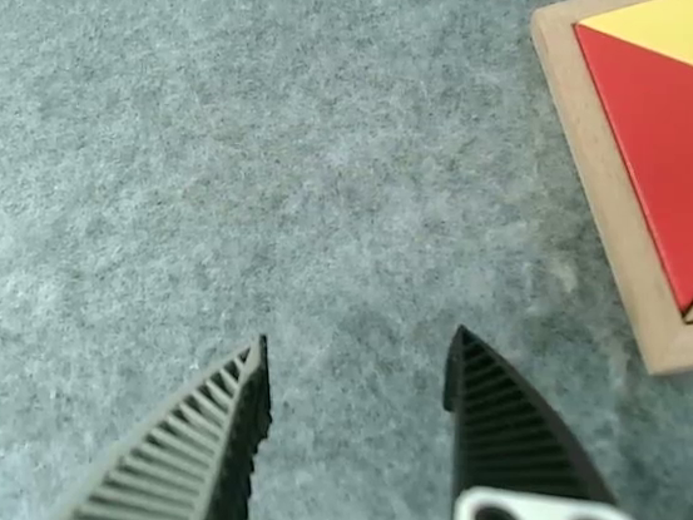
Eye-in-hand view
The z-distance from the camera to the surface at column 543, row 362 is 152 millimetres.
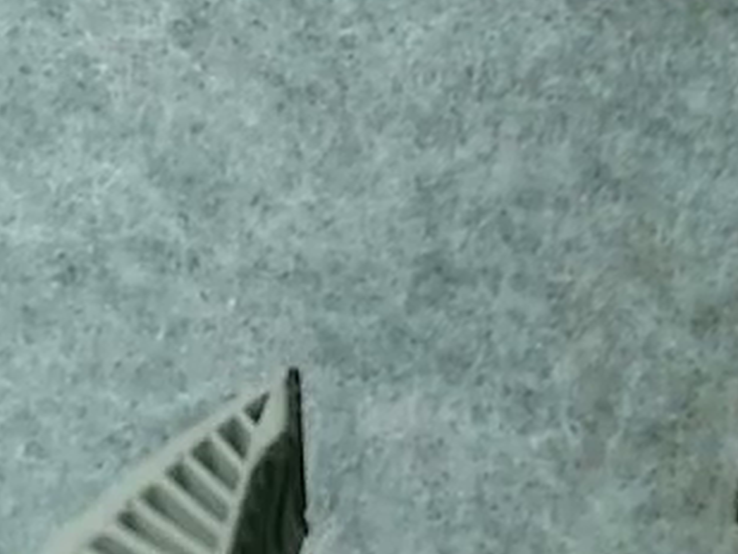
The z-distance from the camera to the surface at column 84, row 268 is 154 millimetres.
